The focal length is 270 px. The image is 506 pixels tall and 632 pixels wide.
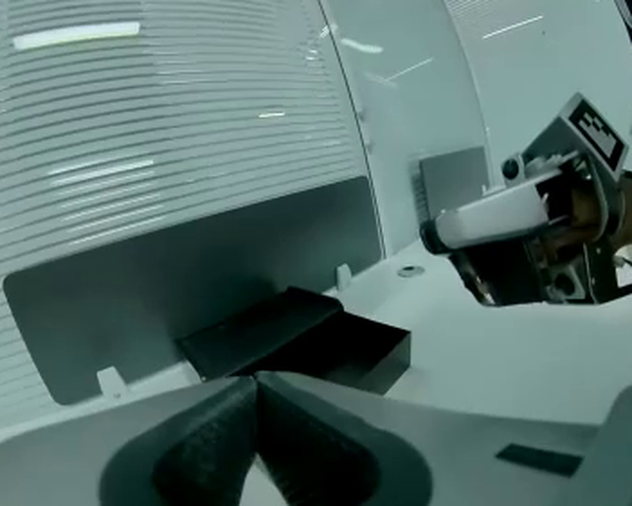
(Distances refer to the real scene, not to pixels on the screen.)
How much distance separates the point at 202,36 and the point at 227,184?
325mm

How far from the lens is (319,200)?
0.597 metres

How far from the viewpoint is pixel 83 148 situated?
0.314m

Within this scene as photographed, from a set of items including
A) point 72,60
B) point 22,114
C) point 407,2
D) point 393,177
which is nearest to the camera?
point 22,114

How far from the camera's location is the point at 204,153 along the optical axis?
0.455 m

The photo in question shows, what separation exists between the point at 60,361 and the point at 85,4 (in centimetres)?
64.5

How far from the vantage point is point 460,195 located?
1.113 metres

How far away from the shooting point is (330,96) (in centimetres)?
66.0

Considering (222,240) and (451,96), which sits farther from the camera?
(451,96)

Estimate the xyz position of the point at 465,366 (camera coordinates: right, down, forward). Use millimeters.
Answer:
(202, 149, 345)

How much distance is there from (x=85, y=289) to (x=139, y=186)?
0.192 metres

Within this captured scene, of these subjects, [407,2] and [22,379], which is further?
[407,2]

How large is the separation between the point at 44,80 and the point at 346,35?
796 millimetres

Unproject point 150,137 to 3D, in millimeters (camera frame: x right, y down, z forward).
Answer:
(-280, -202, 387)

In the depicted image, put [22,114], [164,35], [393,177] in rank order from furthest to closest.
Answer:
[393,177] > [164,35] > [22,114]

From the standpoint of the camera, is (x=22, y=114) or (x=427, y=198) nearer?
(x=22, y=114)

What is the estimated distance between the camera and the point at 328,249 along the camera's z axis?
0.626 meters

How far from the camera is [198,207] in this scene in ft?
1.495

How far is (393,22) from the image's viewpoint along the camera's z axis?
874 mm

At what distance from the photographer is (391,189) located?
2.744 feet

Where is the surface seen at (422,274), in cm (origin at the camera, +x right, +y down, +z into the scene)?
(25.4, 5.2, 65.5)

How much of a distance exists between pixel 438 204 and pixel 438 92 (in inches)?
21.11

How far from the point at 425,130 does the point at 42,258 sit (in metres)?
1.196
